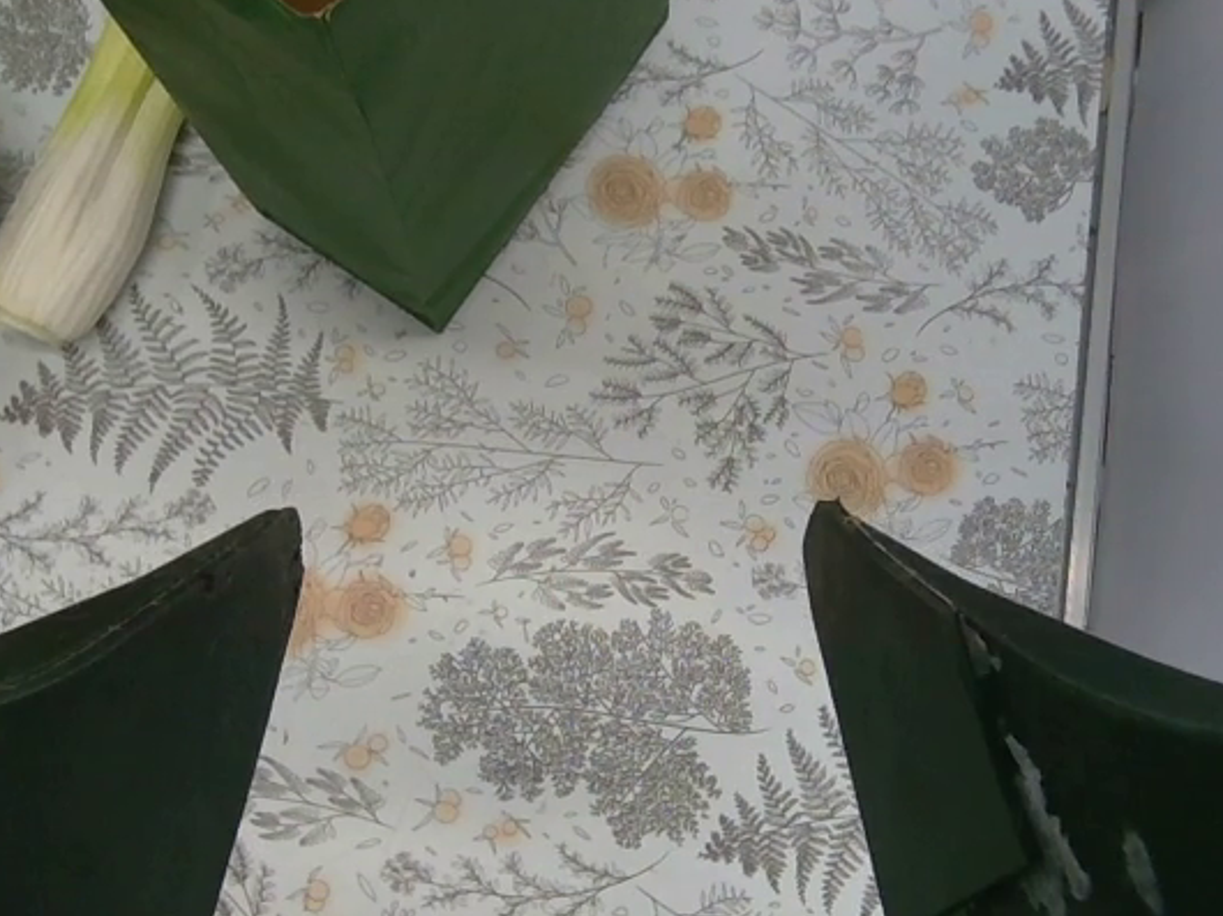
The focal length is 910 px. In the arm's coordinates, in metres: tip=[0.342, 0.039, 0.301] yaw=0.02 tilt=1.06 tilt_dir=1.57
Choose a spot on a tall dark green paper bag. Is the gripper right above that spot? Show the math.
Tall dark green paper bag: at (393, 33)
Where the gripper would land: (534, 566)
Error right in the picture ≈ -0.037 m
Error up in the picture ≈ 0.116 m
Picture right, in the arm's axes = (cos(yaw), sin(yaw)) = (cos(0.02), sin(0.02)) = (1.000, 0.020)
Picture up, in the arm's axes = (-sin(yaw), cos(yaw)) = (-0.020, 1.000)
Move = error right × picture right + error up × picture up = -0.037 × (1.000, 0.020) + 0.116 × (-0.020, 1.000) = (-0.039, 0.115) m
Goal = tip + move = (0.342, 0.039) + (-0.039, 0.115) = (0.303, 0.154) m
Distance to move = √((-0.039)² + 0.115²) = 0.121 m
Lined up (within 0.02 m)? 0.121 ≥ 0.02, so no
